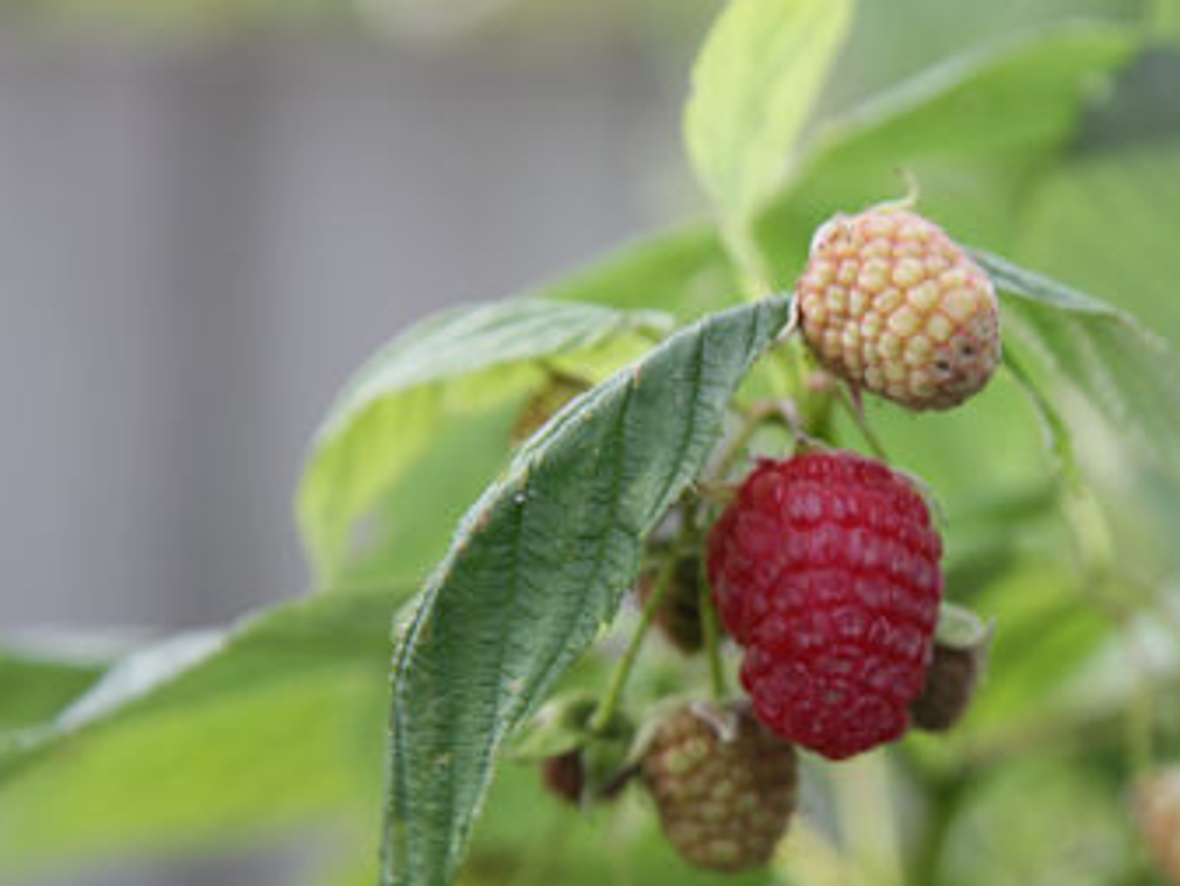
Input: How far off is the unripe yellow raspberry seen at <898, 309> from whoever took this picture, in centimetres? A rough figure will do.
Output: 23
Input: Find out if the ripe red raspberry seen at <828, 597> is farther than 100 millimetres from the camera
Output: yes
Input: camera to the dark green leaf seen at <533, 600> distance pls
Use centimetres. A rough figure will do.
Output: 23
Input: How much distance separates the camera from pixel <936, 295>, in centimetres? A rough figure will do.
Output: 23
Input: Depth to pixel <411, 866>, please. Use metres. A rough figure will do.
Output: 0.23
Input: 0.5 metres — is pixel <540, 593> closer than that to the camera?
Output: yes
